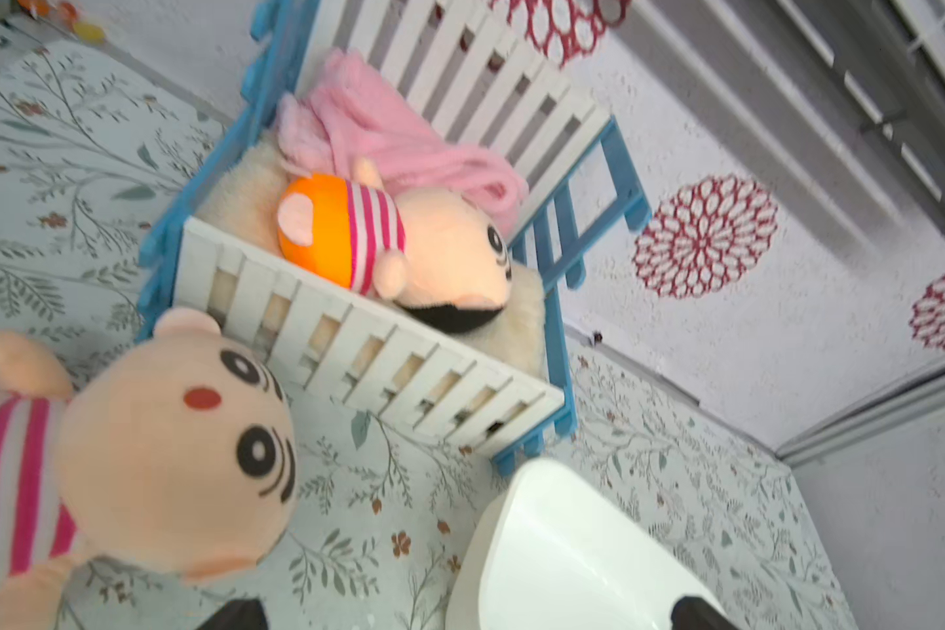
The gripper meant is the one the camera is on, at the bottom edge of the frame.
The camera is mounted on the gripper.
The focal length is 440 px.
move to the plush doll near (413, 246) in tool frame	4.4 cm left, 2.4 cm up, 23.9 cm forward
